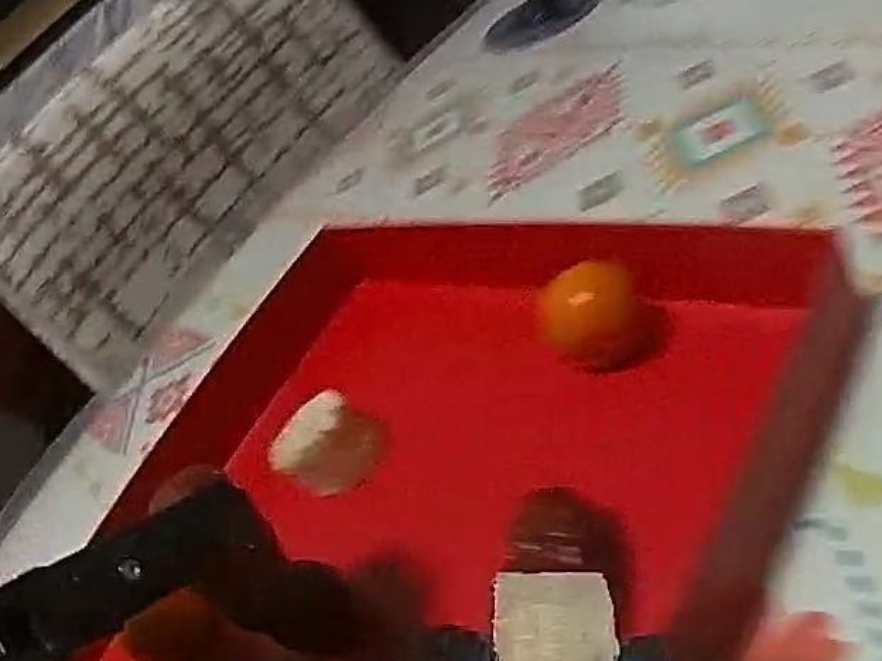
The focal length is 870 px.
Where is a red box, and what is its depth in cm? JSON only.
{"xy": [700, 444], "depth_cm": 23.9}
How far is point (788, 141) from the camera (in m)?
0.31
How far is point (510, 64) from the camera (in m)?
0.47
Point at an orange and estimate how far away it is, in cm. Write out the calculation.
Location: (591, 310)
Edge pixels: (571, 267), (610, 368)
Span in pixels = sqrt((610 - 571)^2 + (368 - 267)^2) = 108 px
Real span: about 3.2 cm
Distance from the camera = focal length * real span / span in pixels = 870 * 3.2 / 108 = 25.8 cm
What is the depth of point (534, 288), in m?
0.31
